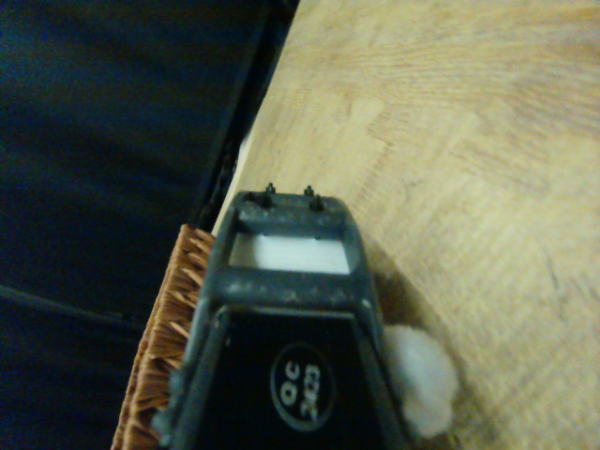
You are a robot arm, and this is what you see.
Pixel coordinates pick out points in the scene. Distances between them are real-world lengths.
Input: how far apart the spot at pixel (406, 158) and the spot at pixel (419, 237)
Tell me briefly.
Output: 41mm or so.
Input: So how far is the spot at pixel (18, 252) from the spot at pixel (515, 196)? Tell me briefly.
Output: They're about 684mm apart.
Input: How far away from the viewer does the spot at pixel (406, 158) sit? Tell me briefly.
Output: I'd say 135mm.
